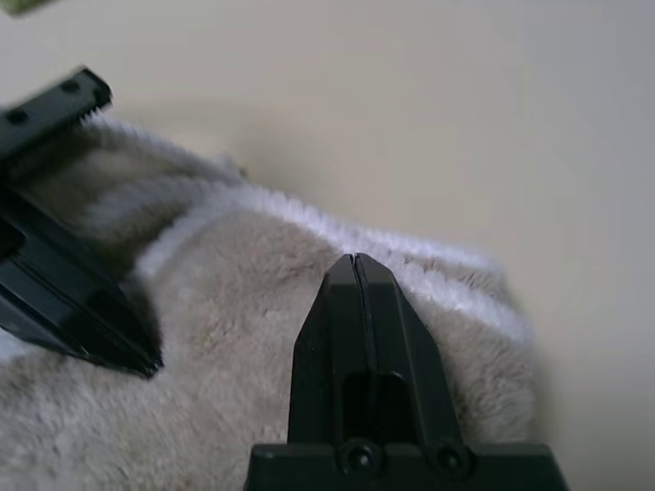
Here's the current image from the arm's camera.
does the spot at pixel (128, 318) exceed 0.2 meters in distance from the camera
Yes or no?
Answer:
No.
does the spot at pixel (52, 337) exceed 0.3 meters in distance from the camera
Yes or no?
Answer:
No.
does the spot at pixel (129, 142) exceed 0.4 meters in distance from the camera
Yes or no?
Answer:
No.
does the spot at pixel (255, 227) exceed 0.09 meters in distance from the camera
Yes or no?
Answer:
Yes.
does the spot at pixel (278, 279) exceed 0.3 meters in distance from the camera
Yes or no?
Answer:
No.
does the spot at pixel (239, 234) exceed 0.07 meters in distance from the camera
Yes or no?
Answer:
Yes.
